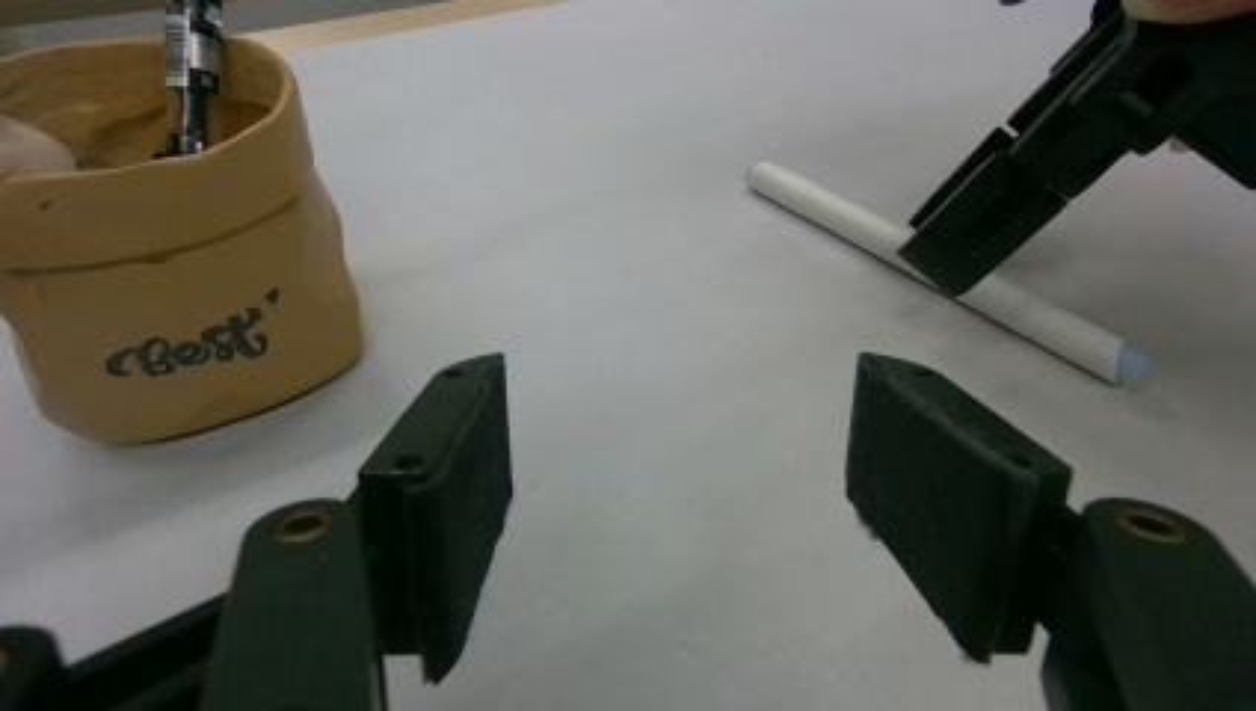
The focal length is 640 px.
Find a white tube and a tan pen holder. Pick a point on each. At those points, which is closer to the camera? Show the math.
White tube: pixel (1059, 330), depth ≈ 20.0 cm
Tan pen holder: pixel (182, 297), depth ≈ 14.0 cm
Comparison: 14.0 < 20.0
Answer: tan pen holder
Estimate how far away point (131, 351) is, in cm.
14.3
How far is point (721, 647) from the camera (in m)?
0.14
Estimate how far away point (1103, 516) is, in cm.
6.5
